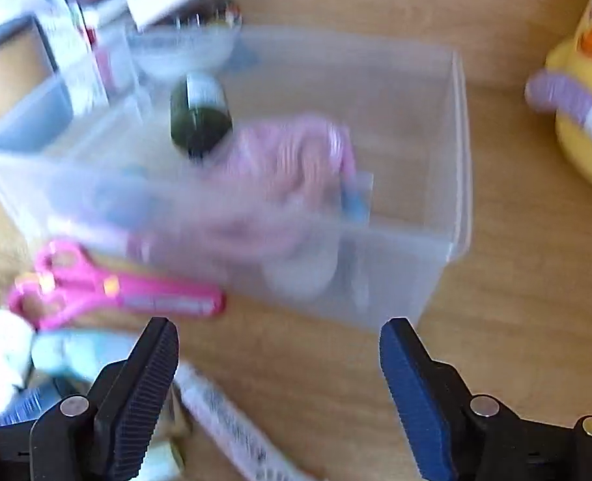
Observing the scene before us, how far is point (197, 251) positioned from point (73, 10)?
0.856 feet

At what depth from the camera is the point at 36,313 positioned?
193mm

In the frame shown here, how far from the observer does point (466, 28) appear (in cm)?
29.9

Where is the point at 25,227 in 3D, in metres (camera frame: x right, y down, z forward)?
(-0.184, -0.007, 0.229)

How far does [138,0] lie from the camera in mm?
284

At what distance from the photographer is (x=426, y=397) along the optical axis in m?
0.079

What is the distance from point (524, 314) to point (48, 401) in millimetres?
229

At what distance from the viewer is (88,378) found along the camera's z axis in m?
0.163

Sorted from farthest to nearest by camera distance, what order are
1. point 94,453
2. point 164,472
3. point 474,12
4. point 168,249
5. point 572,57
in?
1. point 474,12
2. point 572,57
3. point 168,249
4. point 164,472
5. point 94,453

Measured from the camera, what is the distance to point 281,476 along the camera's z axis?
133 millimetres

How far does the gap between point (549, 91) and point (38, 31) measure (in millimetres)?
397

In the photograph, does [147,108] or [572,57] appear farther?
[147,108]

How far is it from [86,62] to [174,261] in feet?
0.573

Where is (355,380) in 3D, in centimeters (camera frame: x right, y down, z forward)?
(2.7, 6.2, 16.9)

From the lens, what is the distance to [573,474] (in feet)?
0.172

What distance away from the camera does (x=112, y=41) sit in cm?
26.2

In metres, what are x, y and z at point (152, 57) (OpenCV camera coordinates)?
(-0.117, -0.151, 0.291)

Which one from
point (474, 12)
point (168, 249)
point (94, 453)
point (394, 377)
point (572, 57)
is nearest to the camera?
point (94, 453)

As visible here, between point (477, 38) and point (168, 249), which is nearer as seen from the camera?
point (168, 249)

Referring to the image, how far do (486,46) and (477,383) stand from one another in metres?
0.293

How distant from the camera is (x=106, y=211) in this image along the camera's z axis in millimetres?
180

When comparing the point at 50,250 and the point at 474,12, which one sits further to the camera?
the point at 474,12

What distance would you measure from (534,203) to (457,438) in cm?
21.6
